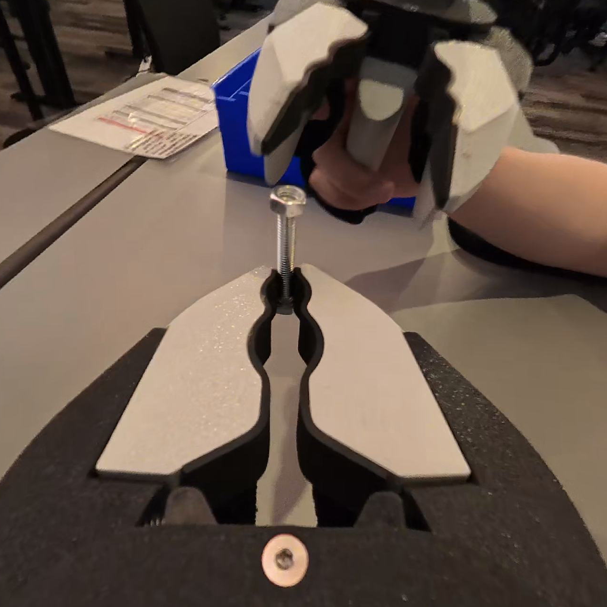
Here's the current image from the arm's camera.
Seen from the camera, the spot at pixel 591,512 lies at a depth of 25 centimetres.
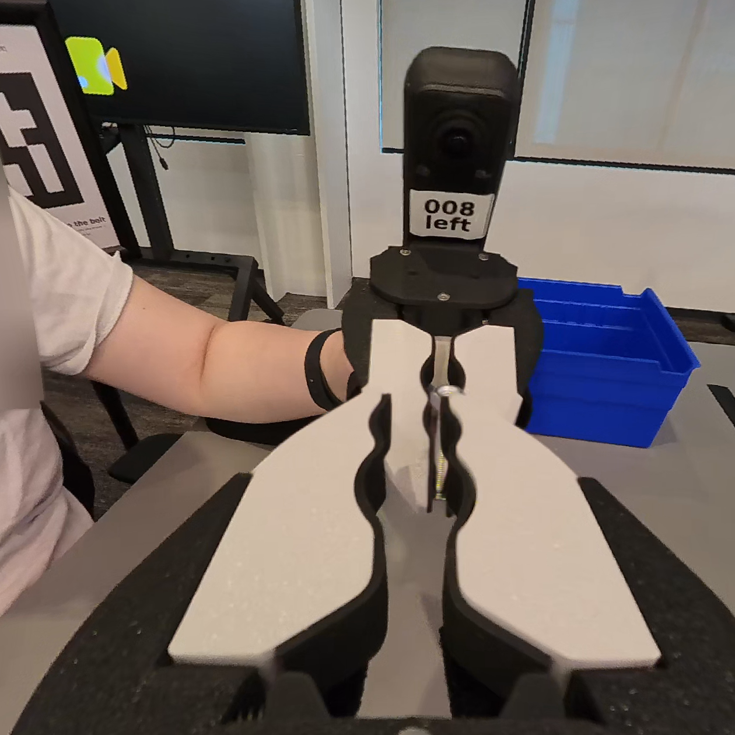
Seen from the camera, the spot at pixel 702,247 lies at a depth of 252 centimetres.
